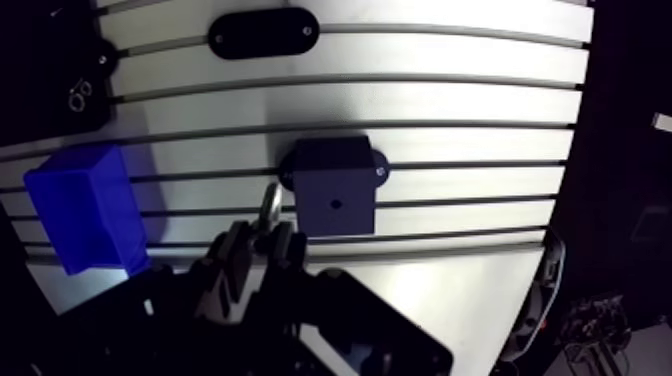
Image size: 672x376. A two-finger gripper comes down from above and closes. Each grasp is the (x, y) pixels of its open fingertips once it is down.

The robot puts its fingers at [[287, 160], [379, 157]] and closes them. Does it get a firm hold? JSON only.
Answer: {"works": true}

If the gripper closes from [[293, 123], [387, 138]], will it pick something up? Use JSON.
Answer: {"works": false, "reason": "slips"}

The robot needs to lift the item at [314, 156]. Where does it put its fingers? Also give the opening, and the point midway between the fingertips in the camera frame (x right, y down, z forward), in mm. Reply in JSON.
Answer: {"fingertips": [[288, 189], [379, 185]], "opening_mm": 90, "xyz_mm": [2, -11, 378]}

